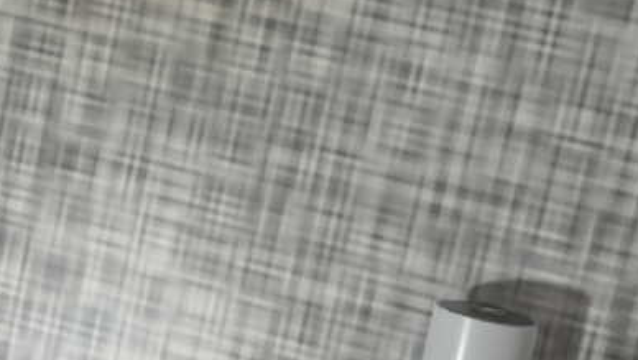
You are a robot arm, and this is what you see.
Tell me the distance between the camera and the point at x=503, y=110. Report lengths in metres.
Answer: 0.213 m
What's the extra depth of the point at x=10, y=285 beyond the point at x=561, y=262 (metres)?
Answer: 0.034 m
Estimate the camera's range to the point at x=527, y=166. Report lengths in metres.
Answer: 0.212 m
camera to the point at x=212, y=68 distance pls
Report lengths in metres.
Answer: 0.230 m
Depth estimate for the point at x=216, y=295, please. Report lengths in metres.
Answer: 0.231 m
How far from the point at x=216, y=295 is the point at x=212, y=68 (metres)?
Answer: 0.049 m
